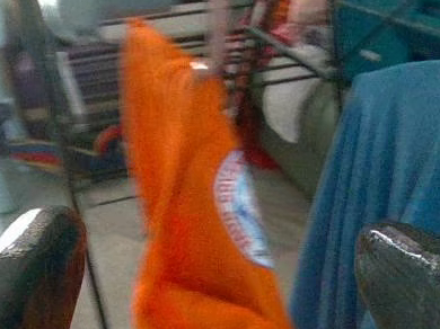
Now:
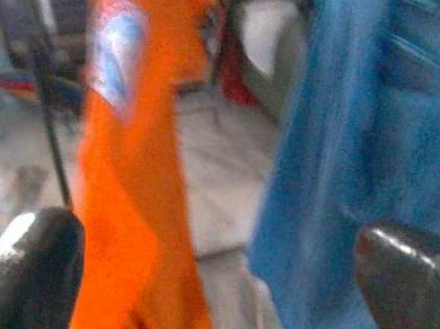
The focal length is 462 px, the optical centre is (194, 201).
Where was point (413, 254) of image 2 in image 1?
on the gripper
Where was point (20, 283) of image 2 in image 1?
on the gripper
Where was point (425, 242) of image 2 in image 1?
on the gripper
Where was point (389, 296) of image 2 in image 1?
on the gripper
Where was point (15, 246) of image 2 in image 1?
on the gripper
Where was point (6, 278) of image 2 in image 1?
on the gripper
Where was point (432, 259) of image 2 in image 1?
on the gripper
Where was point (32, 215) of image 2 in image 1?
on the gripper
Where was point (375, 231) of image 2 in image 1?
on the gripper
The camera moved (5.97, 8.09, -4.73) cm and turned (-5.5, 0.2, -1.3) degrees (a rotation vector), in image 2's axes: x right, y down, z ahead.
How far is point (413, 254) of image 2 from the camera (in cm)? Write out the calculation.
In image 1: it moves with the camera, so can't triangulate
Depth by eye ≈ 8.0 cm
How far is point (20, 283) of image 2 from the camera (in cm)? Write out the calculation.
In image 1: it moves with the camera, so can't triangulate
Depth by eye ≈ 7.0 cm
